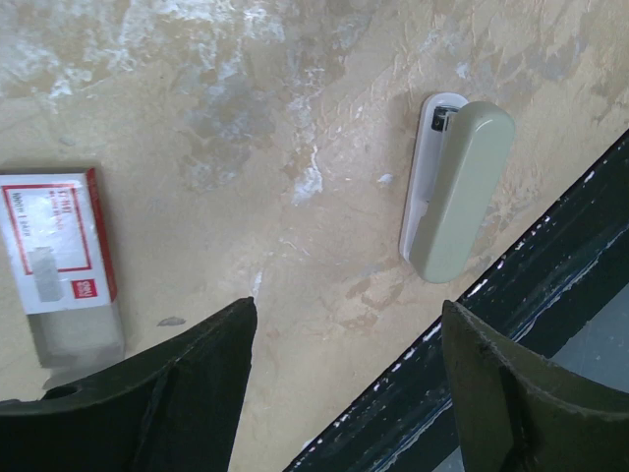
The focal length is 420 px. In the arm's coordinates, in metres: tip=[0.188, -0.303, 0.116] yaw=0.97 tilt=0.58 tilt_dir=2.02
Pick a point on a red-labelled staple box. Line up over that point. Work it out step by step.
Red-labelled staple box: pixel (55, 255)
Going straight down, the gripper lands at: (297, 220)
Error right in the picture ≈ -0.116 m
Error up in the picture ≈ -0.002 m
Picture right, in the arm's axes = (cos(yaw), sin(yaw)) = (cos(0.97), sin(0.97)) = (0.565, 0.825)
Picture up, in the arm's axes = (-sin(yaw), cos(yaw)) = (-0.825, 0.565)
Move = error right × picture right + error up × picture up = -0.116 × (0.565, 0.825) + (-0.002) × (-0.825, 0.565) = (-0.064, -0.097) m
Goal = tip + move = (0.188, -0.303) + (-0.064, -0.097) = (0.124, -0.400) m
Length of the move = √((-0.064)² + (-0.097)²) = 0.116 m
Lined up before moving (within 0.02 m)? 0.116 ≥ 0.02, so no
